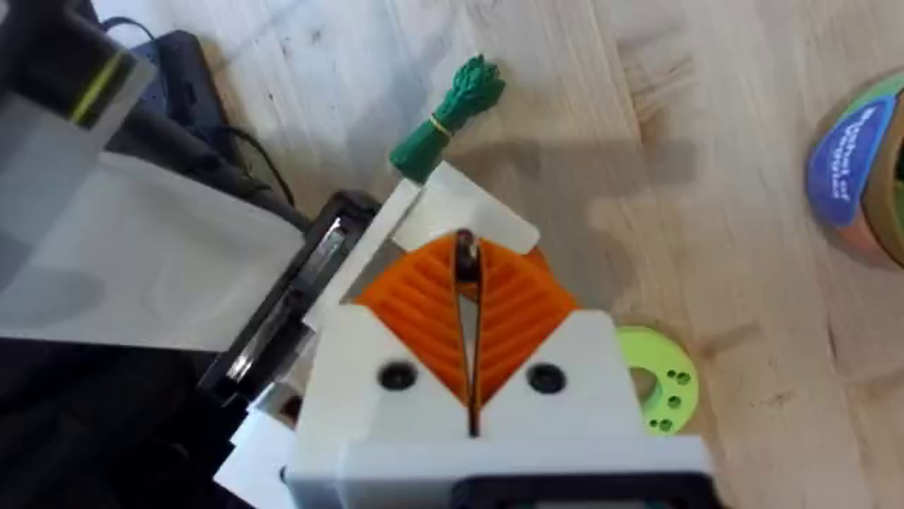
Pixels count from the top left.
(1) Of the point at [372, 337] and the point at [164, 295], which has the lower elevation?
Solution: point at [164, 295]
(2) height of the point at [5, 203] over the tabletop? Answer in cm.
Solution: 28.2
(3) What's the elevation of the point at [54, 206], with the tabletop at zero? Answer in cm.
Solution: 27.1
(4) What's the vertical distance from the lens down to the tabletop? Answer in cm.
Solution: 38.9
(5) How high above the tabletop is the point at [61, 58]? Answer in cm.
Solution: 28.4
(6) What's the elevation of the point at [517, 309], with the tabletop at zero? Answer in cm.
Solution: 25.6
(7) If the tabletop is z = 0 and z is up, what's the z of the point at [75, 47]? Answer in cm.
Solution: 28.2
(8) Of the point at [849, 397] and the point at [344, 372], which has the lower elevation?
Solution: point at [849, 397]
